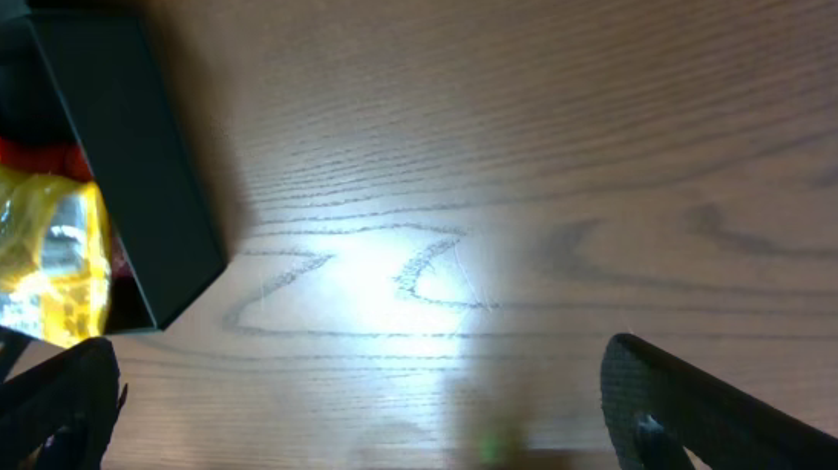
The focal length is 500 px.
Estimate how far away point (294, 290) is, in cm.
34.8
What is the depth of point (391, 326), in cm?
33.7
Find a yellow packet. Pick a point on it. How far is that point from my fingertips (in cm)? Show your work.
Where the fingertips would meet: at (351, 374), depth ≈ 9.5 cm
Yellow packet: at (22, 273), depth ≈ 27.2 cm
Forward = object depth − fingertip depth = 27.2 − 9.5 = 17.7 cm
Right of the fingertips ≈ -18.2 cm
Down from the fingertips ≈ 1.0 cm
Total distance = √(forward² + right² + down²) = √(17.7² + (-18.2)² + 1.0²) = 25.4 cm
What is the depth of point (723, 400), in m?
0.067
